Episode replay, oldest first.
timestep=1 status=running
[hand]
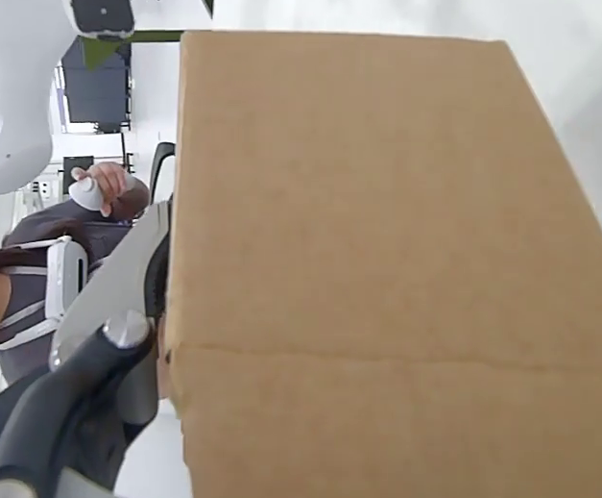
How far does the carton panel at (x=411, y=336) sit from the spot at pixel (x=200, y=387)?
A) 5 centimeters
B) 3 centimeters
B
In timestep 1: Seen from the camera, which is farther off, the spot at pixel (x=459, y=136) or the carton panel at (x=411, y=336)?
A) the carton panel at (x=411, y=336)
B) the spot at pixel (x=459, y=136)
B
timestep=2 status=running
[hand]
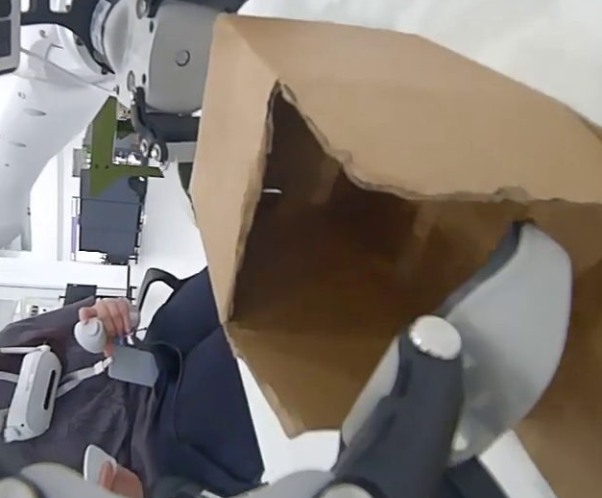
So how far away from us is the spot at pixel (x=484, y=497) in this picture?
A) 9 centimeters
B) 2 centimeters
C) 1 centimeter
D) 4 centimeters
A
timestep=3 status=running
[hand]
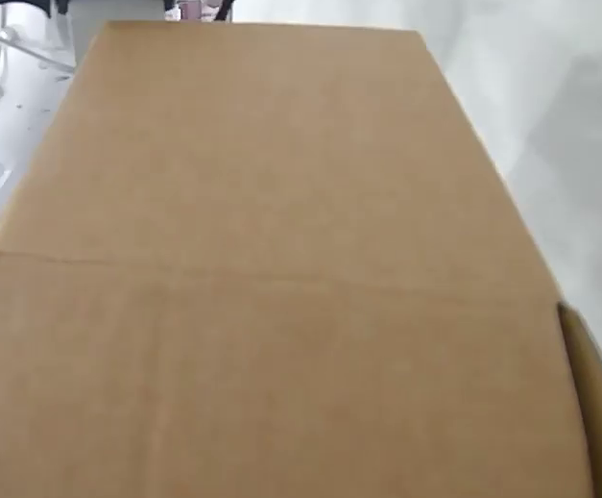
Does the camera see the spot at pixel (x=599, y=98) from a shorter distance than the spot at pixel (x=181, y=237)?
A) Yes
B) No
B
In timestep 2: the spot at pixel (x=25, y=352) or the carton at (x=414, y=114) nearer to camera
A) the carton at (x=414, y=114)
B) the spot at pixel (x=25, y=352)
A
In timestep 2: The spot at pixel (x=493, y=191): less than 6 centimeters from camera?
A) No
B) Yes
A
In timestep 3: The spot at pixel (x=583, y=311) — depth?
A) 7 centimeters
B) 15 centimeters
B
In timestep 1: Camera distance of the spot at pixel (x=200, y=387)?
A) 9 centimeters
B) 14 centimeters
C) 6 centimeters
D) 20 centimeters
C
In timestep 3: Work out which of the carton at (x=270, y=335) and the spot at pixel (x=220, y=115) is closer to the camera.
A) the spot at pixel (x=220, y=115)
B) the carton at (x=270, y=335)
B
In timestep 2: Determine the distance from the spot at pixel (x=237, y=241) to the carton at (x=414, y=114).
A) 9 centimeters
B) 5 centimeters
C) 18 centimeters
B
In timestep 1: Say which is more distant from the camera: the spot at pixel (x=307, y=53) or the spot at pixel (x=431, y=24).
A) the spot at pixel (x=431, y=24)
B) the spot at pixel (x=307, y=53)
A
